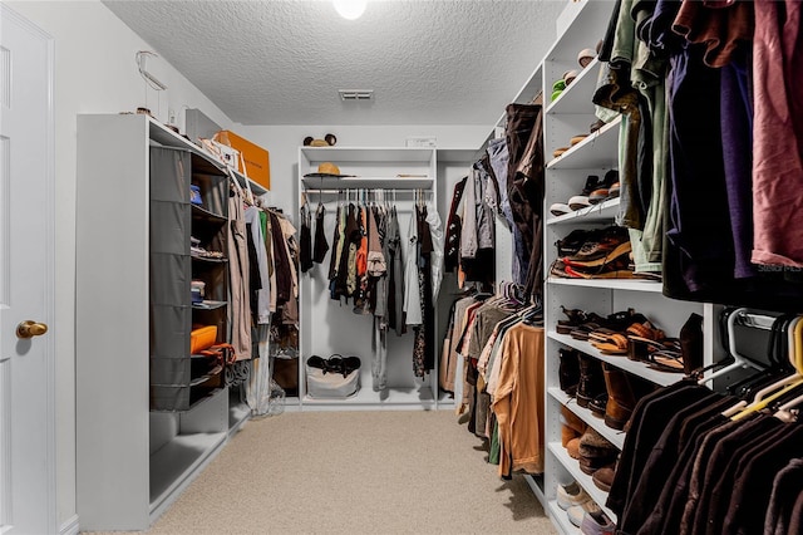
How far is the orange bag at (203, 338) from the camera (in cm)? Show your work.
Opposite edges: (198, 325), (198, 353)
True size across the view ≈ 14.6 cm
Apparent size = 353 - 325 = 28 px
Focal length ≈ 400 px
Distance = focal length × true size / apparent size = 400 × 14.6 / 28 = 208.6 cm
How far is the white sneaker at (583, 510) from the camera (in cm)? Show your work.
Opposite edges: (569, 521), (593, 501)
True size across the view ≈ 12.5 cm
Apparent size = √((593 - 569)² + (521 - 501)²) = 31 px
Distance = focal length × true size / apparent size = 400 × 12.5 / 31 = 161.3 cm
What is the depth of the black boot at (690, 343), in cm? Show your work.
Opposite edges: (691, 313), (690, 373)
True size across the view ≈ 16.3 cm
Apparent size = √((691 - 690)² + (373 - 313)²) = 60 px
Distance = focal length × true size / apparent size = 400 × 16.3 / 60 = 108.7 cm
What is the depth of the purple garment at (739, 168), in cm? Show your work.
Opposite edges: (735, 58), (739, 278)
True size across the view ≈ 37.5 cm
Apparent size = √((739 - 735)² + (278 - 58)²) = 220 px
Distance = focal length × true size / apparent size = 400 × 37.5 / 220 = 68.2 cm
